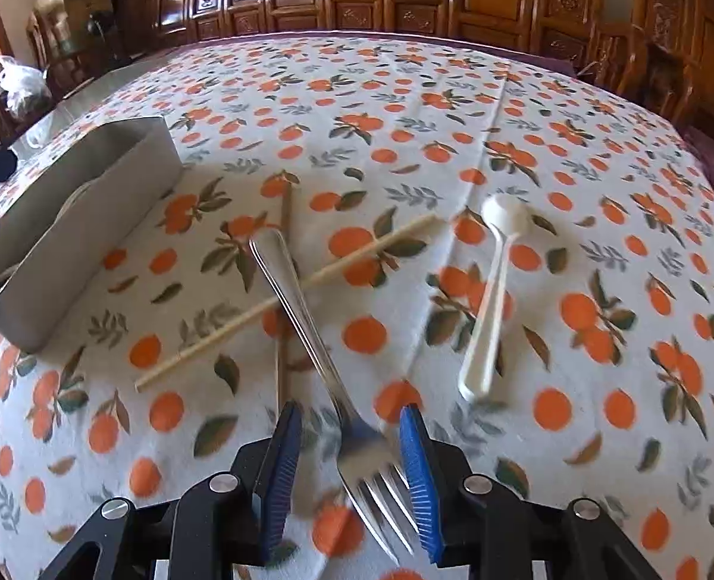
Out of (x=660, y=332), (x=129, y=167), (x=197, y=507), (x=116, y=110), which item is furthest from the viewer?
(x=116, y=110)

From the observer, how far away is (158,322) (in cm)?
18.6

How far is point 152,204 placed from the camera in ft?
0.839

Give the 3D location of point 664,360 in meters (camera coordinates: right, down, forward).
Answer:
(0.180, 0.036, 0.155)

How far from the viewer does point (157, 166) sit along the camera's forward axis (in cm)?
24.7

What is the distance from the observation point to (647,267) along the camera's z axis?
0.648ft

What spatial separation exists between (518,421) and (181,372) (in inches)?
6.43

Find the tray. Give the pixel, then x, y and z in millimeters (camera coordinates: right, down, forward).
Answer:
(55,257), at (-193, -27, 177)

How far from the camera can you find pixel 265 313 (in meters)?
0.186

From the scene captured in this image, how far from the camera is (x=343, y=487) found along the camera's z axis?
0.131m

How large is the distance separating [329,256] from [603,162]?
28.3 centimetres

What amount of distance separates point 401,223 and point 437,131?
0.440 feet

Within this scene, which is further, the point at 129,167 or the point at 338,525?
the point at 129,167

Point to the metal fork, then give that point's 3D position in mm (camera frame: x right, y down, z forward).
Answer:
[305,340], at (-25, 24, 174)

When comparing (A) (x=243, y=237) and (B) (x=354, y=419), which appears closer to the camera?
(B) (x=354, y=419)

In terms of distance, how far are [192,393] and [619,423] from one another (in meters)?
0.211

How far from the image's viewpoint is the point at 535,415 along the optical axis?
0.475 feet

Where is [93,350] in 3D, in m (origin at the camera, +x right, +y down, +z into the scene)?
(-0.158, 0.032, 0.176)

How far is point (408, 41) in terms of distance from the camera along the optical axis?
0.530 metres
